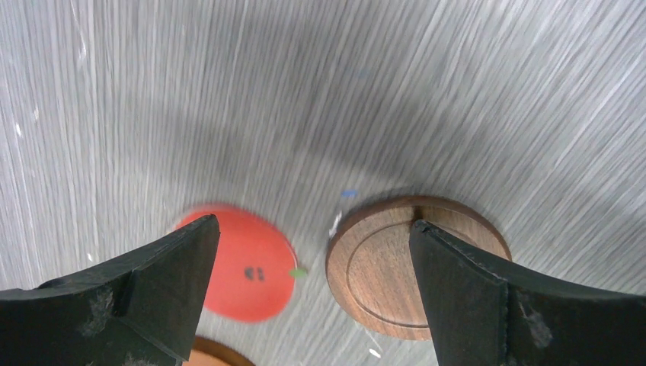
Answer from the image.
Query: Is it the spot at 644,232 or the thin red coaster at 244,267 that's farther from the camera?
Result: The thin red coaster at 244,267.
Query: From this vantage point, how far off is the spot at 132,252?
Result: It's roughly 0.101 m from the lens.
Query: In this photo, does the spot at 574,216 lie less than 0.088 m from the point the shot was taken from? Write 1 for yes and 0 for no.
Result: 0
